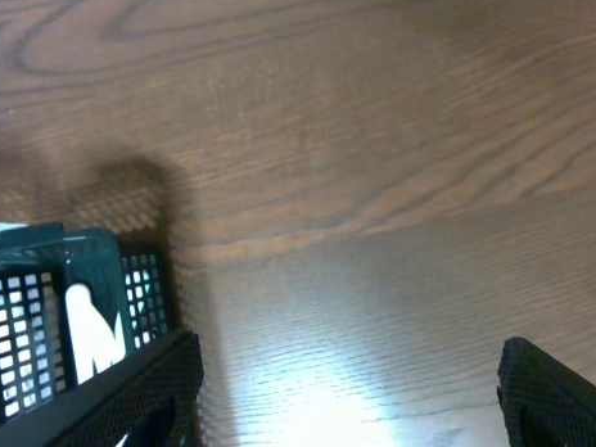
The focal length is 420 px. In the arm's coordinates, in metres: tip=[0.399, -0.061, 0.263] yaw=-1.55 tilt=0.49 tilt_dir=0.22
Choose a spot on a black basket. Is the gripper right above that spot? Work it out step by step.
Black basket: pixel (21, 271)
Where the gripper would land: (381, 268)
Gap right in the image ≈ -0.307 m
Gap up in the image ≈ -0.004 m
Image right, in the arm's axes = (cos(yaw), sin(yaw)) = (cos(-1.55), sin(-1.55)) = (0.021, -1.000)
Image up, in the arm's axes = (-sin(yaw), cos(yaw)) = (1.000, 0.021)
Move = gap right * image right + gap up * image up = -0.307 * (0.021, -1.000) + (-0.004) * (1.000, 0.021) = (-0.010, 0.307) m
Target = tip + move = (0.399, -0.061) + (-0.010, 0.307) = (0.389, 0.246) m
Distance to move = sqrt((-0.010)^2 + 0.307^2) = 0.307 m
Lined up (within 0.02 m)? 0.307 >= 0.02, so no
